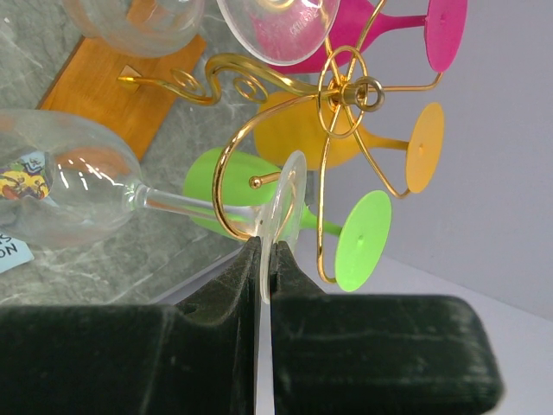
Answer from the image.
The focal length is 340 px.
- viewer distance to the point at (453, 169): 529 millimetres
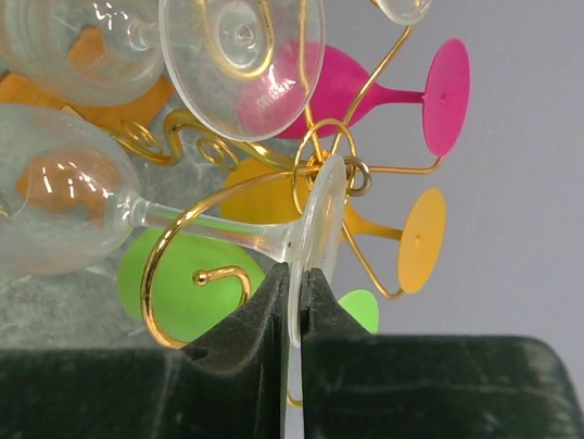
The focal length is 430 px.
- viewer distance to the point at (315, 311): 101 millimetres
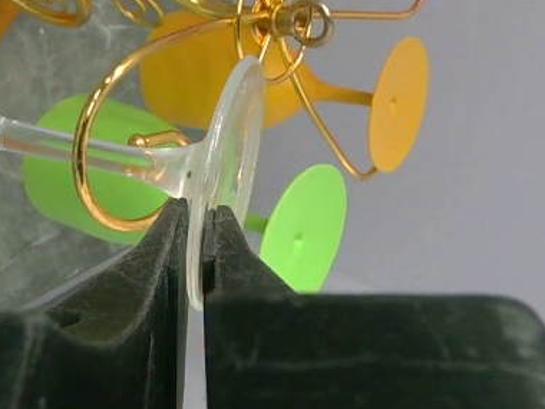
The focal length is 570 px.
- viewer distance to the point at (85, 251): 609 millimetres
